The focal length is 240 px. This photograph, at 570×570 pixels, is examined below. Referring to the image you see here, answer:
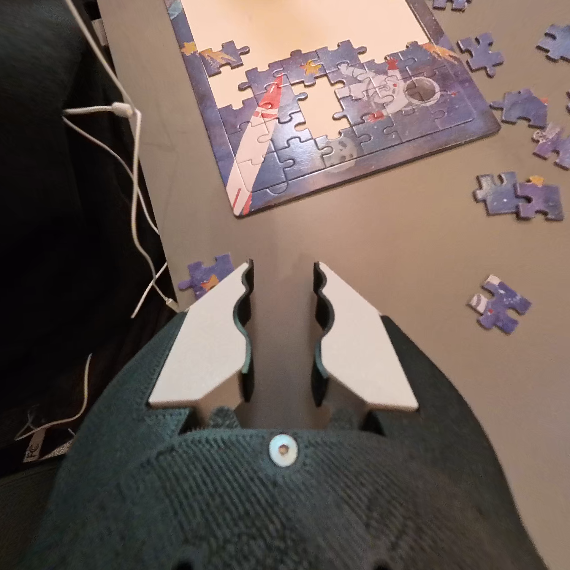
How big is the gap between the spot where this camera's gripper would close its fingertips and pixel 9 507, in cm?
30.2

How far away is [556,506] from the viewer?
13.7 cm

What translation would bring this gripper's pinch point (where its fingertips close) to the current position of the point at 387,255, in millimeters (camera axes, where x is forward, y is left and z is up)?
(17, -73, 7)

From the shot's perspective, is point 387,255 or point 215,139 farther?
point 215,139

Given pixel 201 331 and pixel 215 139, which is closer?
pixel 201 331

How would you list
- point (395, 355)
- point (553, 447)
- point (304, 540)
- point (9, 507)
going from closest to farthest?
point (304, 540)
point (395, 355)
point (553, 447)
point (9, 507)

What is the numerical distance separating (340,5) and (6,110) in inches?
10.48

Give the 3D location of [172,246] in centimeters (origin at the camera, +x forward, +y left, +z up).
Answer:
(17.6, 8.3, 2.8)

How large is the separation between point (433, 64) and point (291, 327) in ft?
0.804

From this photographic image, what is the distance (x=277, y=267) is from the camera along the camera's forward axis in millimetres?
170

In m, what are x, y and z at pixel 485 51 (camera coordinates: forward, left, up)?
(0.199, -0.167, 0.195)

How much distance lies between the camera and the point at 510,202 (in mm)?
172

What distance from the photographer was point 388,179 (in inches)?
7.13

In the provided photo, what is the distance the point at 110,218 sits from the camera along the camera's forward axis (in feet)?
0.606

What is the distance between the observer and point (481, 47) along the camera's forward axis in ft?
0.658

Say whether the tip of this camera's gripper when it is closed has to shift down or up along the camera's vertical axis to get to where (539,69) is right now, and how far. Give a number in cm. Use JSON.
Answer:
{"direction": "up", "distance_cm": 16.2}

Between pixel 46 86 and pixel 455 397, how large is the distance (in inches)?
9.74

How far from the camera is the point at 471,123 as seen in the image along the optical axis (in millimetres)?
186

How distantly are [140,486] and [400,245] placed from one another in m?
0.179

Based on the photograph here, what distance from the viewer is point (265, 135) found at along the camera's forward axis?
19.0 cm

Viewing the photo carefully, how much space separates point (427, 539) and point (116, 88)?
1.030ft

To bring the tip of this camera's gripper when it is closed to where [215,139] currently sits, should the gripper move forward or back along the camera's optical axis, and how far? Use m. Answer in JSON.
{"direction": "forward", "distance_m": 0.039}

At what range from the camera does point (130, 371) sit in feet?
0.231

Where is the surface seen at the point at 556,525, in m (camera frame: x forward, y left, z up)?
(0.136, -0.154, -0.137)

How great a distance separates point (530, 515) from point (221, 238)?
254 mm

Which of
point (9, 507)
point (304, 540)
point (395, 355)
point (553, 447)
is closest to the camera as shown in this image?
point (304, 540)

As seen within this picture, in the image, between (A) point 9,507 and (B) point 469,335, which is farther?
(A) point 9,507
